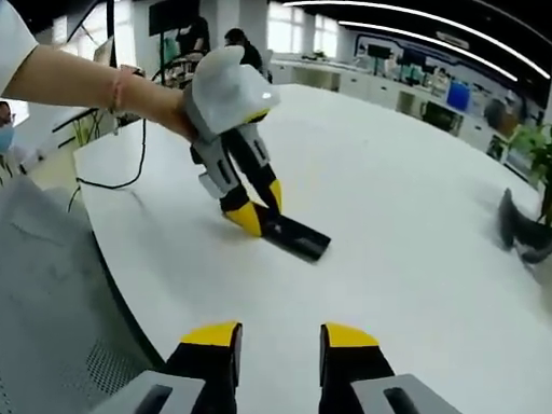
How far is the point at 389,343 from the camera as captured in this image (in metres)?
0.17

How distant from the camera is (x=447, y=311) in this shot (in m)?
0.19

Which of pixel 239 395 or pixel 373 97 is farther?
pixel 373 97

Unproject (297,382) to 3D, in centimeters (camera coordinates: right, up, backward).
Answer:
(1.7, -14.4, -14.6)

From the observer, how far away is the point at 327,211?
1.036 feet

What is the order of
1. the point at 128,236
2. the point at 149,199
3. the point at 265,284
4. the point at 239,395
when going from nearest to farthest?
the point at 239,395
the point at 265,284
the point at 128,236
the point at 149,199

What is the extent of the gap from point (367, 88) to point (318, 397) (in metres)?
2.71

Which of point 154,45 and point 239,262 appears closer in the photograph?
point 239,262

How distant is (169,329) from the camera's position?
0.577ft

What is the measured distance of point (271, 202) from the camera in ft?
0.94

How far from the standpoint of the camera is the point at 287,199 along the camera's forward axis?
33.3 centimetres

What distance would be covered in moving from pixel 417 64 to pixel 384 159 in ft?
16.01

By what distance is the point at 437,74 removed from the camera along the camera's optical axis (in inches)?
125.58

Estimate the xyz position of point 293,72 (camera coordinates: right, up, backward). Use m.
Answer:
(0.233, 1.803, -2.664)

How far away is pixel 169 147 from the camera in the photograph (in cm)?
47.4

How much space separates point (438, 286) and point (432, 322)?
5.4 cm

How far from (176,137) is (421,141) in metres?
0.72

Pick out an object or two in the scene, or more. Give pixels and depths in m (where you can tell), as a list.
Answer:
- grey mesh chair (28, 293)
- remote (295, 236): 0.257 m
- black cable (107, 187)
